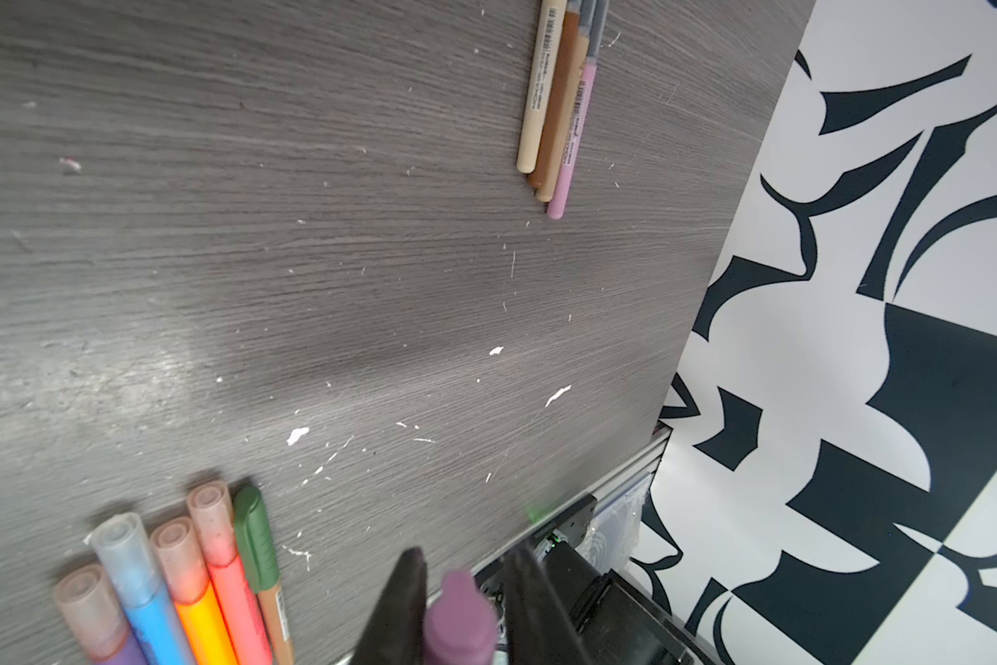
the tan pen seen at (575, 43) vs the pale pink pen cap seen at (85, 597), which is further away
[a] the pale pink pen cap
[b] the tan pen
b
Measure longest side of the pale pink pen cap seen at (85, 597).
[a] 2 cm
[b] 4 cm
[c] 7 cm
b
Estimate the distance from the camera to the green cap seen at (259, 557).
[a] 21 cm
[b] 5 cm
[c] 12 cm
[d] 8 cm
a
